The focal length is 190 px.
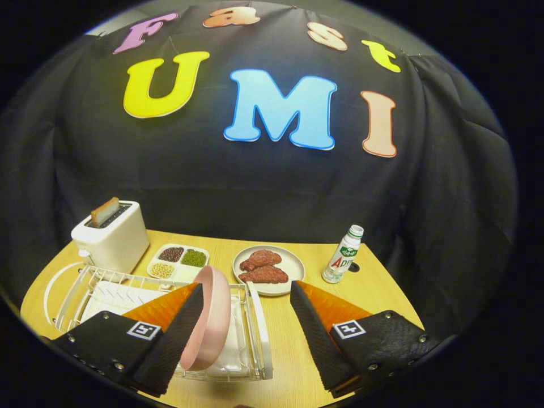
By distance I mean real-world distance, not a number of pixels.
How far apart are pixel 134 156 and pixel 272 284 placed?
0.62 m

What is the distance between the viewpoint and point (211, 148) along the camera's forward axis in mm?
511

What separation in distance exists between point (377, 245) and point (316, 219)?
0.38 metres

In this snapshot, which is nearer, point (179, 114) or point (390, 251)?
point (179, 114)

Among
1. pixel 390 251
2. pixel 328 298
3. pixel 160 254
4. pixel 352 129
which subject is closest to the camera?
pixel 328 298

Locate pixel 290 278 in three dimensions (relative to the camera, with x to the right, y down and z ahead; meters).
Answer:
(0.052, 0.220, 0.445)

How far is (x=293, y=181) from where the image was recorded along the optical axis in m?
0.58

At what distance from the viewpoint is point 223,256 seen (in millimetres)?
502

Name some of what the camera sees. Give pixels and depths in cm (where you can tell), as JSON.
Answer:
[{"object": "white wire dish rack", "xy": [259, 334]}, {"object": "white toaster", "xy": [111, 238], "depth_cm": 28.1}, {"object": "pink plate", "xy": [213, 317]}, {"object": "small white bottle", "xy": [341, 254], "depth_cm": 41.4}]

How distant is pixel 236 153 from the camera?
0.53 meters

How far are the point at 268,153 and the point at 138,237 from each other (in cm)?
46.6

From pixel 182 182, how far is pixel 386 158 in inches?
28.55

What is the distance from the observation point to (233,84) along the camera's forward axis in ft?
1.45

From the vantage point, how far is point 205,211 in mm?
580

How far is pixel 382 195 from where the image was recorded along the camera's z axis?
0.64 meters

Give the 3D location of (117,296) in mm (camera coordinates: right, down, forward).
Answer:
(-333, 234, 249)

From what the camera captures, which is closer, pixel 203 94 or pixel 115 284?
pixel 115 284

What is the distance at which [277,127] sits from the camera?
0.51 m
